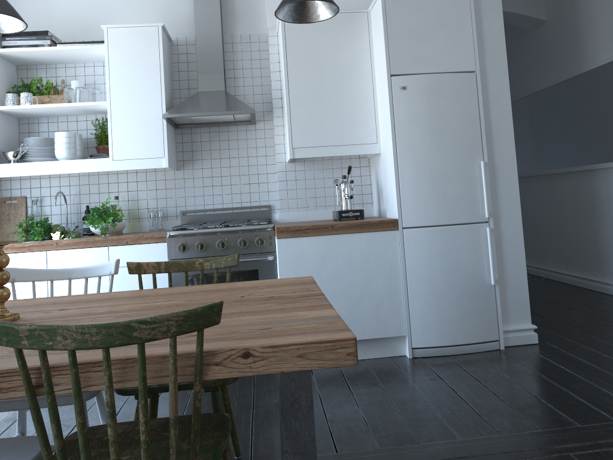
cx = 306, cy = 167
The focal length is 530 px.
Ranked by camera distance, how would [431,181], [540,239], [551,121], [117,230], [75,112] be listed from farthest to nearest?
[540,239]
[551,121]
[75,112]
[117,230]
[431,181]

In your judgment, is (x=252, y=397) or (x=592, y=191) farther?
(x=592, y=191)

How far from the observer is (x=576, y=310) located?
4280 millimetres

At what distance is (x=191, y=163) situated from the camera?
411cm

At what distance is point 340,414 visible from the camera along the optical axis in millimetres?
2530

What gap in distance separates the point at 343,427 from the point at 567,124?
4117mm

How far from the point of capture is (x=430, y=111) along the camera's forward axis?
3.42m

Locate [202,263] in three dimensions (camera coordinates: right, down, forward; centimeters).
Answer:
(-44, 41, 224)

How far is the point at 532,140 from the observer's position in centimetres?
597

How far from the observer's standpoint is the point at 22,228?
12.9 feet

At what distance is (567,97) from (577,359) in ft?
9.85

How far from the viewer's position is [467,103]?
346cm

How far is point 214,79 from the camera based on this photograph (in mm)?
3980

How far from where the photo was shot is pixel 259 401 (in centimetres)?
277

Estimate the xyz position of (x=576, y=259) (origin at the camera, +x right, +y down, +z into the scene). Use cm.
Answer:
(271, 93, 530)

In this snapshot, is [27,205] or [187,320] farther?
[27,205]

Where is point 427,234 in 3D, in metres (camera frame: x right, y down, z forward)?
(0.77, 0.43, 3.36)

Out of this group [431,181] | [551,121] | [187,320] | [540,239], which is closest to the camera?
[187,320]

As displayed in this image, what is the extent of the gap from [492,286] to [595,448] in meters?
1.40

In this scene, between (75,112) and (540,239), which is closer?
(75,112)

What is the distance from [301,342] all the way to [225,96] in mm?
2915

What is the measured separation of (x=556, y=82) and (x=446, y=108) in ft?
8.62

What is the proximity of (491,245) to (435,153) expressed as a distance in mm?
688
